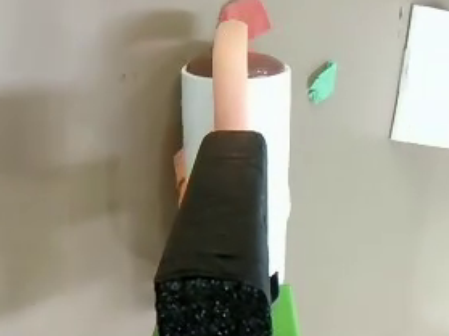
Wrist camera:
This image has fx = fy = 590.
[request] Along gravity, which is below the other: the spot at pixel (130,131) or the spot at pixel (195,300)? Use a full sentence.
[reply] Of the spot at pixel (130,131) and the spot at pixel (195,300), the spot at pixel (130,131) is lower.
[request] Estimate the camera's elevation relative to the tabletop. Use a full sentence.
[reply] The camera is 0.181 m above the tabletop.
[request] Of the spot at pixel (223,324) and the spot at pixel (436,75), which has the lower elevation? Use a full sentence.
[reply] The one that's lower is the spot at pixel (436,75).
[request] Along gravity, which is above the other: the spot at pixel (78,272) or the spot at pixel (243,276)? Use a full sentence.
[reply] Of the spot at pixel (78,272) and the spot at pixel (243,276), the spot at pixel (243,276) is higher.
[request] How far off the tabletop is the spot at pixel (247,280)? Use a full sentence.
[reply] Measured up from the tabletop, the spot at pixel (247,280) is at 0.130 m.
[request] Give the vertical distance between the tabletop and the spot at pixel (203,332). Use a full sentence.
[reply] Relative to the tabletop, the height of the spot at pixel (203,332) is 0.126 m.
